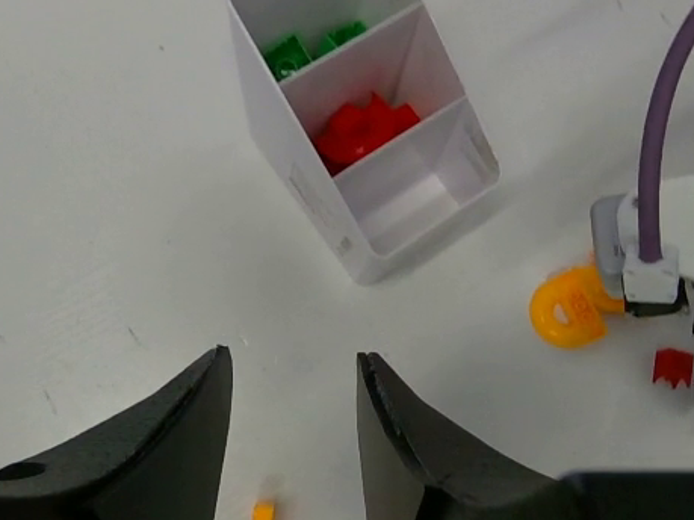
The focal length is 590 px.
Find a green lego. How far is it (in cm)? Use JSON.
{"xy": [285, 56], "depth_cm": 34.9}
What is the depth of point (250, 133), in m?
0.412
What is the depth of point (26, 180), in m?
0.396
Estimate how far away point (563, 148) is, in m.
0.422
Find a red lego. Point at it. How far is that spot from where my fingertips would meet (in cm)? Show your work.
Where the fingertips would meet: pixel (291, 361), depth ≈ 14.9 cm
Red lego: pixel (672, 363), depth ≈ 38.9 cm
Ahead = object depth - fingertip depth = 38.9 - 14.9 = 24.0 cm
Right of the fingertips ≈ 24.2 cm
Down from the fingertips ≈ 3.0 cm
Total distance = sqrt(ahead^2 + right^2 + down^2) = sqrt(24.0^2 + 24.2^2 + 3.0^2) = 34.2 cm
